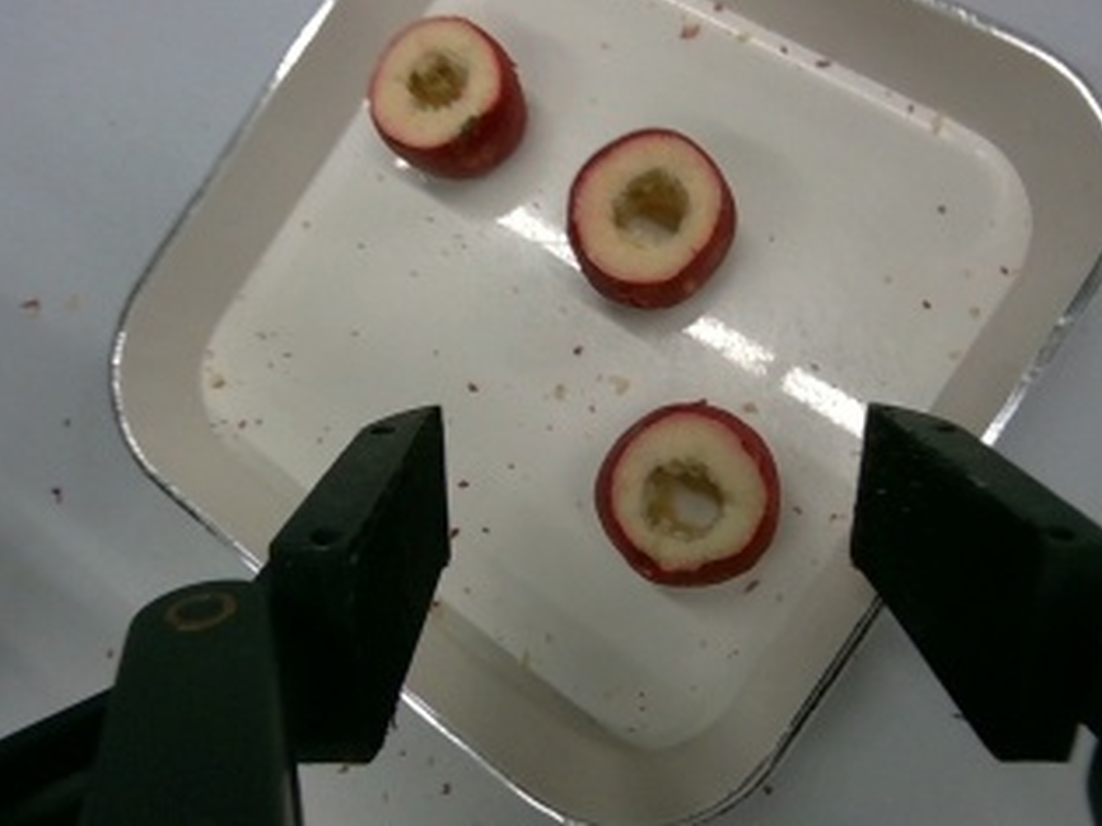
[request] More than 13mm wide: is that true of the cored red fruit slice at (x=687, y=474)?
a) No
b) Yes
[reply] b
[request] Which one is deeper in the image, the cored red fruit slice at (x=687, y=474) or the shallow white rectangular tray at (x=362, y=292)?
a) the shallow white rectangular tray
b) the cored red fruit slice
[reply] a
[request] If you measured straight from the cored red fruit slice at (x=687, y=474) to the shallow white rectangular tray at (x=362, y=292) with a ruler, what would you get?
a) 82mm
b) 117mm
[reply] a
